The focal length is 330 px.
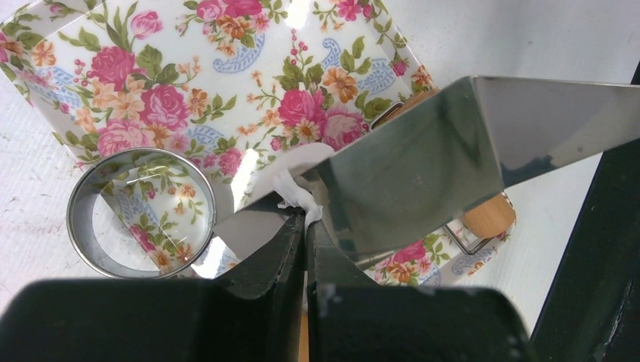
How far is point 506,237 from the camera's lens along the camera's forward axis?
0.753ft

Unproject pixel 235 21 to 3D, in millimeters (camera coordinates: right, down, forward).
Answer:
(-54, -108, 215)

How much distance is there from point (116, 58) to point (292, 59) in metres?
0.112

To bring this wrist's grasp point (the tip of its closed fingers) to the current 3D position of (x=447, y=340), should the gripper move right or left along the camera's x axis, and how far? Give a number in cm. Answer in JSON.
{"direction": "right", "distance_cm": 1.7}

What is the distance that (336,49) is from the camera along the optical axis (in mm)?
225

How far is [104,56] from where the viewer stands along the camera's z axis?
204 mm

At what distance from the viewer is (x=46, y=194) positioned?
20.2 cm

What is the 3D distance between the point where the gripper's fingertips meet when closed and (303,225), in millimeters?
17

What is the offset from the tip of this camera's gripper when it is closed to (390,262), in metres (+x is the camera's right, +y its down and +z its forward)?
(0.057, 0.038, 0.083)

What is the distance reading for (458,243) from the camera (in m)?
0.231

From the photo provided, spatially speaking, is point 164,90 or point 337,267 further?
point 164,90

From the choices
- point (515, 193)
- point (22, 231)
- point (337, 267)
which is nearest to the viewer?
point (337, 267)

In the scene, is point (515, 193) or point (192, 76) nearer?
point (192, 76)

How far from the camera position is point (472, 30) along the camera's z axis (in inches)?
9.49

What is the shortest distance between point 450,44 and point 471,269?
6.44 inches

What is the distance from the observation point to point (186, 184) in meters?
0.212

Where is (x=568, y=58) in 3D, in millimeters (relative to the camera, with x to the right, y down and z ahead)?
(197, -100, 253)

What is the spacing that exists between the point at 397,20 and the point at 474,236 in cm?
16.6

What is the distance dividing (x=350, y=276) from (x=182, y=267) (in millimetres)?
153

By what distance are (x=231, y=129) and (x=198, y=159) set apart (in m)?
0.029

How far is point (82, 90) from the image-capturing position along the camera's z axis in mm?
202

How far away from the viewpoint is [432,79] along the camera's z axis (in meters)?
0.238

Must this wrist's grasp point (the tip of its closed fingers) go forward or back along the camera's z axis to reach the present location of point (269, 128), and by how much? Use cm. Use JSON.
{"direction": "forward", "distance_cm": 6.9}

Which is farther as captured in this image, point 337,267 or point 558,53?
point 558,53

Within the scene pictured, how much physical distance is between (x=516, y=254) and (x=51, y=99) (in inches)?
13.27

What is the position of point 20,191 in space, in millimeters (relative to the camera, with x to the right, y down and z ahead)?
(-184, 4, 200)

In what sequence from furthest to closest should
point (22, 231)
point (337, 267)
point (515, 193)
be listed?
point (515, 193)
point (22, 231)
point (337, 267)
